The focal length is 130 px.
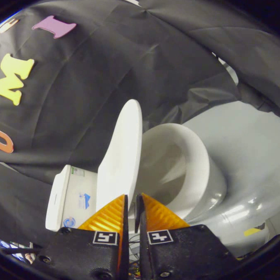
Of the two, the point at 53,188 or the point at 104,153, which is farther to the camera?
the point at 104,153

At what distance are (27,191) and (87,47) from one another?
5.471 ft

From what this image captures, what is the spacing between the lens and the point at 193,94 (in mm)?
919

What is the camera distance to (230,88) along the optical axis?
75.6cm

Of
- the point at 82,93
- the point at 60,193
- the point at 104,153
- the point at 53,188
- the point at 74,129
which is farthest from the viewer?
the point at 104,153

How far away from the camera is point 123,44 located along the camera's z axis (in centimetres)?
61.0

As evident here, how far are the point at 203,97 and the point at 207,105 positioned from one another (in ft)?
0.260

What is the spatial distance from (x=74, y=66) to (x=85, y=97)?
27.3cm

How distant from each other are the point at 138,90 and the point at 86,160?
2.995 ft

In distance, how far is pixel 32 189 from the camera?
3.344ft

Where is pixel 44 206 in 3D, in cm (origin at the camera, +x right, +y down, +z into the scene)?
(-105.1, 84.9, 99.8)

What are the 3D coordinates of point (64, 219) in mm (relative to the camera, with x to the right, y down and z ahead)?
(-273, 336, 343)

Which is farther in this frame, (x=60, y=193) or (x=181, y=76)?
(x=181, y=76)

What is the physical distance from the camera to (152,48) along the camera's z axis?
2.096 ft

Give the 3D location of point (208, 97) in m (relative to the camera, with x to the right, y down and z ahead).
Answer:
(0.527, -0.378, 0.870)

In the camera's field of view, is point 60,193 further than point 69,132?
No

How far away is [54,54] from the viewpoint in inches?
20.61

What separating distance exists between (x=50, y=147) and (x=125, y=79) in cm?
94.6

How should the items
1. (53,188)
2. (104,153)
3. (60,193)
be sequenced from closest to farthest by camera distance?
(60,193) < (53,188) < (104,153)

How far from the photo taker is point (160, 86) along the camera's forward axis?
0.872 metres

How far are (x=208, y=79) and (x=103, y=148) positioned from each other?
110.3cm

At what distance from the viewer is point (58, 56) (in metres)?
0.552

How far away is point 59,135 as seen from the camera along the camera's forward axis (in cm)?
97.6
